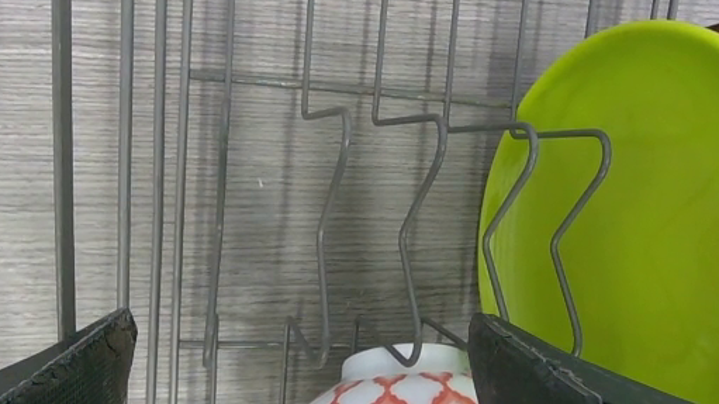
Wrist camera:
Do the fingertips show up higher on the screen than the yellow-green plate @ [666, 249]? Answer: no
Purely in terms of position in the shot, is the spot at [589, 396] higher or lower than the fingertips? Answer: lower
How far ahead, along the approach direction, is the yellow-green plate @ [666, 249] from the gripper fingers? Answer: around 37 millimeters
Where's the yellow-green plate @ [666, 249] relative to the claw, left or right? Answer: right
